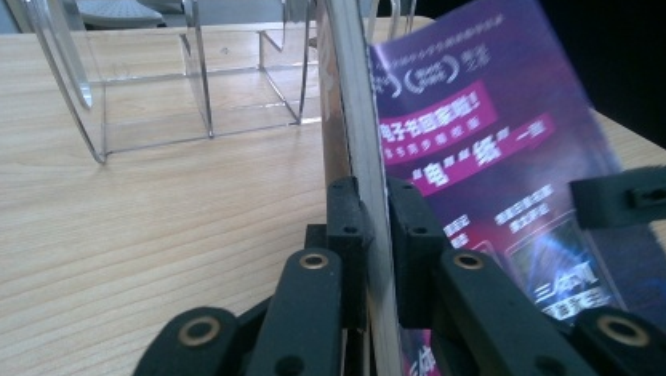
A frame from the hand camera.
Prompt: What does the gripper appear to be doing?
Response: It seems to be holding a thin book or magazine upright between its jaws, perhaps to put it in or take it from the clear holder.

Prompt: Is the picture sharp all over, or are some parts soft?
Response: Some parts are soft, and the smaller printed text is too blurry to read easily.

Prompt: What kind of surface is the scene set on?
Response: It is set on a light tabletop with a wood-grain pattern.

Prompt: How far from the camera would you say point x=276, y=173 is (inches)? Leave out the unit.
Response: 10.7

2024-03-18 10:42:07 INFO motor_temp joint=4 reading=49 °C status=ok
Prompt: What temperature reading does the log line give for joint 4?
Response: 49 °C

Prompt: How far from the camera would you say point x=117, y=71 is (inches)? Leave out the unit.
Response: 13.8

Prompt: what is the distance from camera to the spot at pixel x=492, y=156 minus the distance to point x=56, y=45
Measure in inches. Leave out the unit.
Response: -1.0

